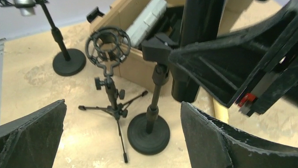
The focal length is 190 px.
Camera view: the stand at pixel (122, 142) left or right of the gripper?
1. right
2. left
2
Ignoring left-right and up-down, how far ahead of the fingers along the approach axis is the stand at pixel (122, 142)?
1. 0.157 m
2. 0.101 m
2
